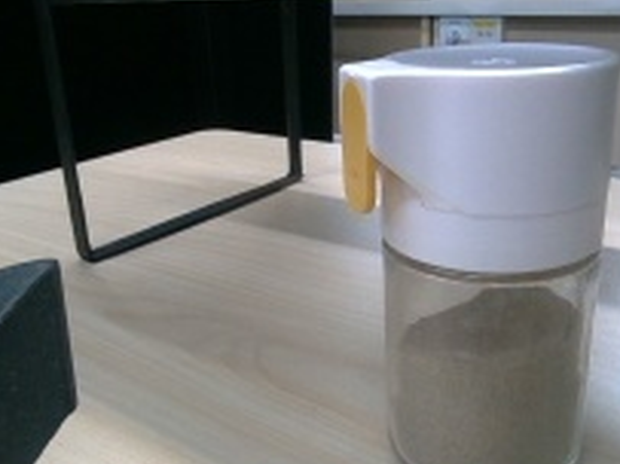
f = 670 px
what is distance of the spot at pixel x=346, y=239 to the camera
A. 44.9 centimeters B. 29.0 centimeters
A
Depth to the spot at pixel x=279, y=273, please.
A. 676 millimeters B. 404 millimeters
B
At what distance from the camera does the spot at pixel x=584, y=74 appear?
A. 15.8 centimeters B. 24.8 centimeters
A
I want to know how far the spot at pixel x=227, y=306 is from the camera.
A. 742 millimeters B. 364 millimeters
B
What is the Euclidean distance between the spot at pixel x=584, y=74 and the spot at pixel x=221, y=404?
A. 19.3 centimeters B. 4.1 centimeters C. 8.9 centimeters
A
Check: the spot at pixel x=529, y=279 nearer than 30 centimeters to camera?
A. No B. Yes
B
